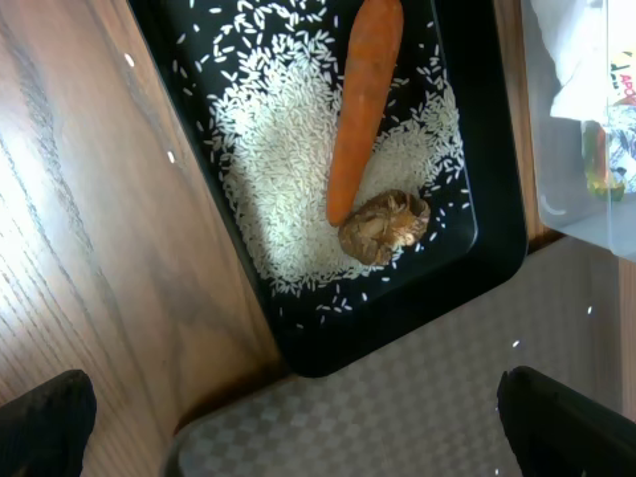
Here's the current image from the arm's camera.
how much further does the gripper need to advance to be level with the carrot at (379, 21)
0.193 m
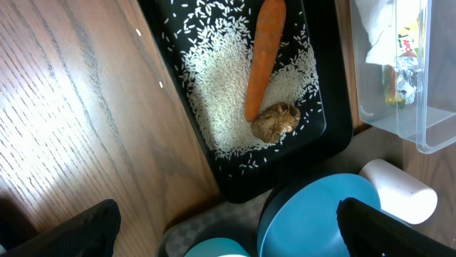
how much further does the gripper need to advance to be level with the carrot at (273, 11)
0.191 m
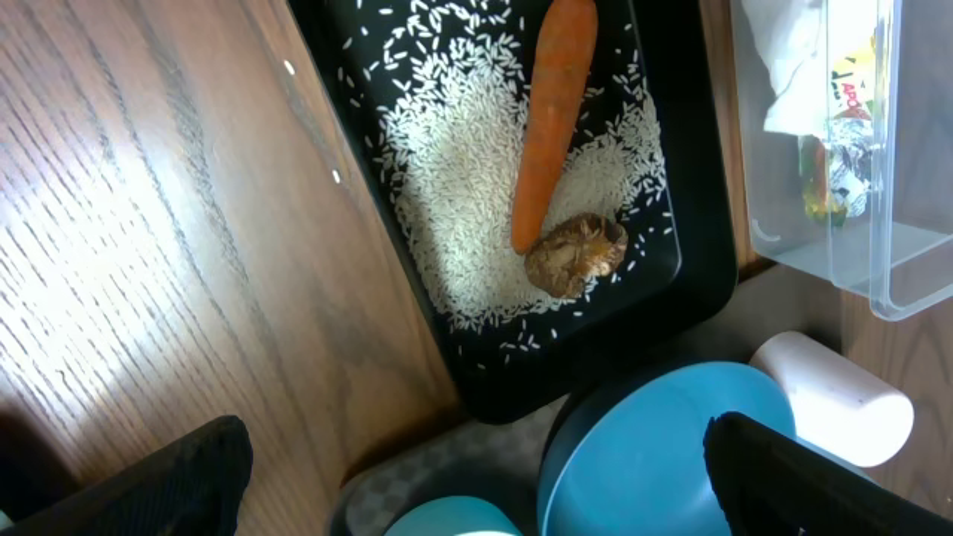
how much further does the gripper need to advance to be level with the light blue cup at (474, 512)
0.136 m
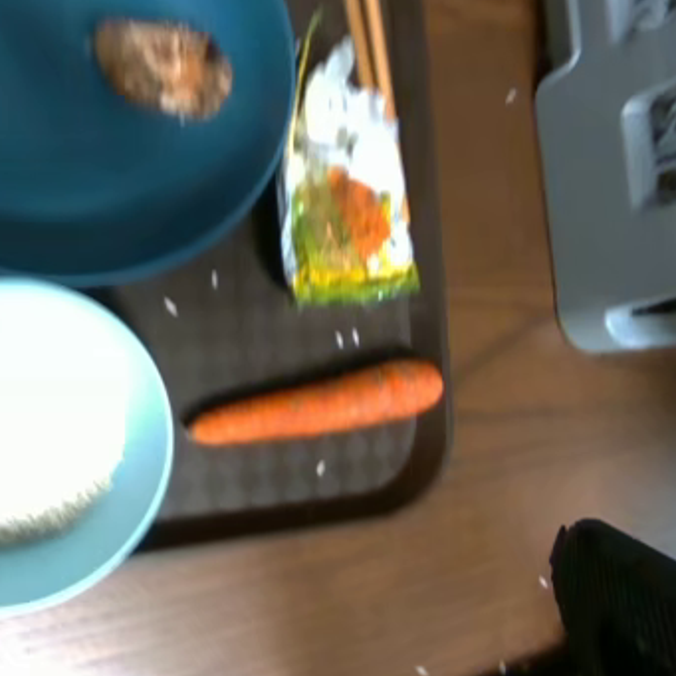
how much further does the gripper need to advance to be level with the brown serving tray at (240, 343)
0.210 m
